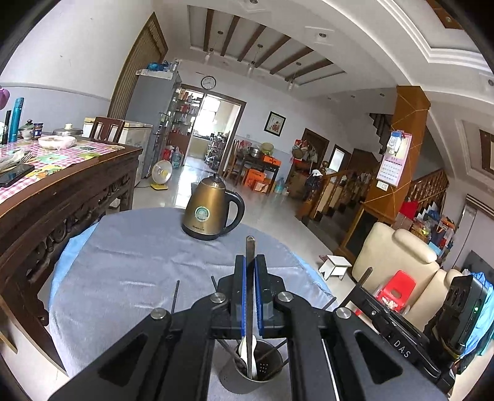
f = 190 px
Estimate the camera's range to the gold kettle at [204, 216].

Roughly 63.0cm from the viewpoint.

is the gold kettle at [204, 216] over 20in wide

No.

